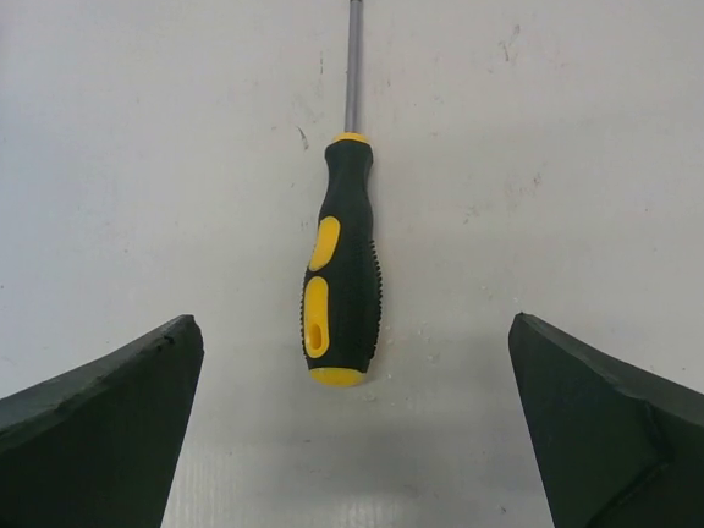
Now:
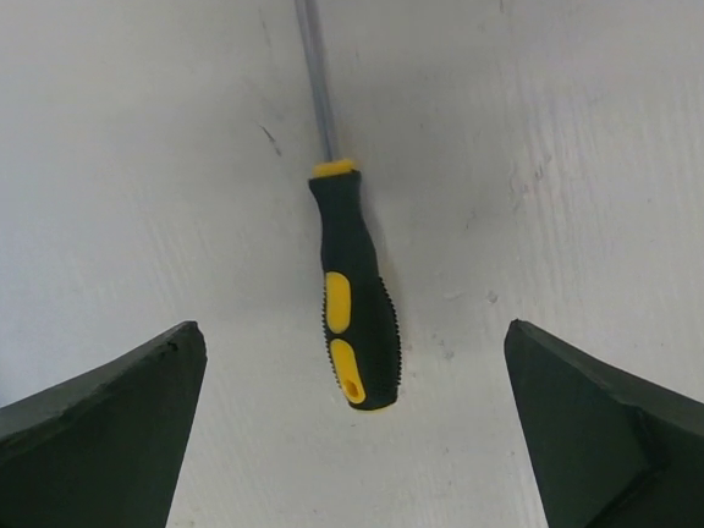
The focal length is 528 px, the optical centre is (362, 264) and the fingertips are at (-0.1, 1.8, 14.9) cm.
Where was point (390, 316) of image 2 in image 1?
[374, 275]
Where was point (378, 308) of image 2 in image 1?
[363, 258]
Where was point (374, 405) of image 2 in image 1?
[337, 360]
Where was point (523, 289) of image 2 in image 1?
[521, 285]
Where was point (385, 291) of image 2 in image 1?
[375, 255]
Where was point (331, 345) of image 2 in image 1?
[307, 286]
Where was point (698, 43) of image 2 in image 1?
[674, 89]
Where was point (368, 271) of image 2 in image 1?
[361, 220]
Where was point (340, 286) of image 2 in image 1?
[330, 228]
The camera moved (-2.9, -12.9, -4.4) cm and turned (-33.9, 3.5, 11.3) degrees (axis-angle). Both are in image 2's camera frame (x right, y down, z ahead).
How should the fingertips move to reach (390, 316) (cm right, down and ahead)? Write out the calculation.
Match in image 1: (374, 275)
Lens distortion: small
With the camera's turn undone = (374, 275) rotated by (33.9, -3.5, -11.3) degrees = (307, -72)
Parallax in y = -72 - 316 = -388 px
Pixels from centre = -72 - 264 = -336 px
Depth = (focal length · move down - pixels from centre · move ahead) / parallax = (528 · (-12.9) - (-336) · (-4.4)) / (-388) = (-6811.2 - 1478.4) / (-388) = -8289.6 / (-388) = 21.4 cm
Right of the camera = (x - centre x) · depth / focal length = (390 - 362) · 21.4 / 528 = 1.1 cm
Down from the camera = (y - centre y) · depth / focal length = (316 - 264) · 21.4 / 528 = 2.1 cm
Offset = (right, down, depth) - fingertips = (1.1, 2.1, 21.4) - (-0.1, 1.8, 14.9) = (1.2, 0.3, 6.5) cm
Between the fingers? no
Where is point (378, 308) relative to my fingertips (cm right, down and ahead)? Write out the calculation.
Match in image 1: (363, 258)
Lens distortion: small
With the camera's turn undone = (363, 258) rotated by (33.9, -3.5, -11.3) degrees = (289, -94)
Parallax in y = -94 - 308 = -402 px
Pixels from centre = -94 - 264 = -358 px
Depth = (focal length · move down - pixels from centre · move ahead) / parallax = (528 · (-12.9) - (-358) · (-4.4)) / (-402) = (-6811.2 - 1575.2) / (-402) = -8386.4 / (-402) = 20.9 cm
Right of the camera = (x - centre x) · depth / focal length = (378 - 362) · 20.9 / 528 = 0.6 cm
Down from the camera = (y - centre y) · depth / focal length = (308 - 264) · 20.9 / 528 = 1.7 cm
Offset = (right, down, depth) - fingertips = (0.6, 1.7, 20.9) - (-0.1, 1.8, 14.9) = (0.7, -0.1, 6.0) cm
Between the fingers? no
